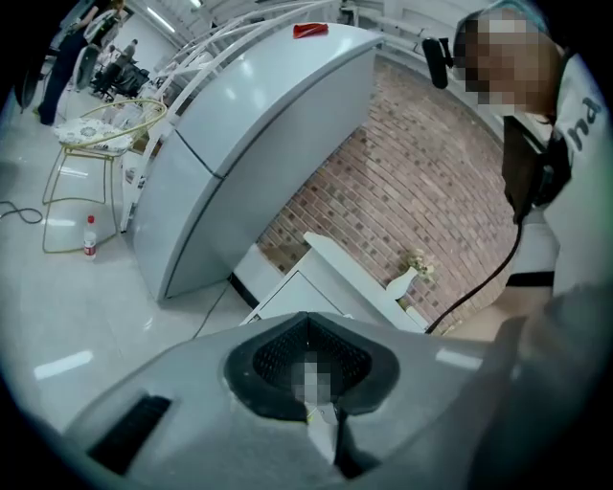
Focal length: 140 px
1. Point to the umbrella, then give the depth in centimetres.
This photo doesn't show any umbrella.
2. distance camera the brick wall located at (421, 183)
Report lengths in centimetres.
Depth: 75.6 cm.
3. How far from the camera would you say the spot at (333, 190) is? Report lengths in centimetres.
I'd estimate 89.0 cm.
